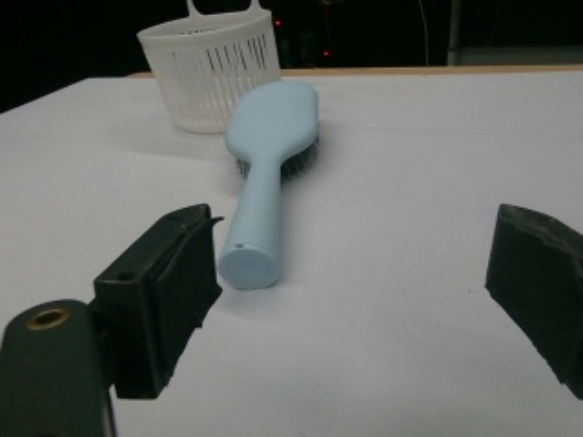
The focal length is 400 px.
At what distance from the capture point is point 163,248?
7.7 centimetres

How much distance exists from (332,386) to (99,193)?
26.3 centimetres

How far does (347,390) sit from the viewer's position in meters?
0.155

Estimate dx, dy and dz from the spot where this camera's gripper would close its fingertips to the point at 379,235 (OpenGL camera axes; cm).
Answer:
(3.4, -0.4, -11.5)

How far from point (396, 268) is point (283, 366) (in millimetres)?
77

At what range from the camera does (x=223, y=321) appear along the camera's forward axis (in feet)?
0.644

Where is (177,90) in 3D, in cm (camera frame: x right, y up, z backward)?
(-10.7, 12.1, -38.2)

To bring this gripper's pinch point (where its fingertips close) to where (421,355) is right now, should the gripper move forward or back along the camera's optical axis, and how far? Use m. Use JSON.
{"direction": "forward", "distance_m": 0.050}

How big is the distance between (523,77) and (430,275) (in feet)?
1.020

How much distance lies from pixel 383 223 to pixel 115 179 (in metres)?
0.241

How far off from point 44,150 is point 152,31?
174mm

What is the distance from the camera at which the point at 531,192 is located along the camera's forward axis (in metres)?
0.233

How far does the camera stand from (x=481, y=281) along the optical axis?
0.186 metres

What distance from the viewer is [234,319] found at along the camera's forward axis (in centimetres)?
19.6

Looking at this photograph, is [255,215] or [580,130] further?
[580,130]

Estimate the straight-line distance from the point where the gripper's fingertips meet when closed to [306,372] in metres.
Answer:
0.080

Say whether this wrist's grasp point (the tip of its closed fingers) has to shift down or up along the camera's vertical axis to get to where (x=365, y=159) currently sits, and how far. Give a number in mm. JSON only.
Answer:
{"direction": "up", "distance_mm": 52}

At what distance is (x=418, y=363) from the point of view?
0.158m

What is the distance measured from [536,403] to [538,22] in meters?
1.706

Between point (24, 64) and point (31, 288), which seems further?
point (24, 64)

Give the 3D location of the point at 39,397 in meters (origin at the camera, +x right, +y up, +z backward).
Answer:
(-0.030, -0.022, -0.050)

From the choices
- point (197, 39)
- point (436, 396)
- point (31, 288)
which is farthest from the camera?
point (197, 39)

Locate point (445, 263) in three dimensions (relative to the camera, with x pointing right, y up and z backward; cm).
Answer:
(8.0, -2.3, -19.9)

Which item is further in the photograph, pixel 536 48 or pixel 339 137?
pixel 536 48

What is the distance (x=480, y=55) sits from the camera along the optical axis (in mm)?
1530

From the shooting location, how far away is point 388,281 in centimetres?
19.7

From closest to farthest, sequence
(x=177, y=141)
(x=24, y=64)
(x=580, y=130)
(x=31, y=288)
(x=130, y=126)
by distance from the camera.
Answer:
1. (x=31, y=288)
2. (x=580, y=130)
3. (x=177, y=141)
4. (x=130, y=126)
5. (x=24, y=64)
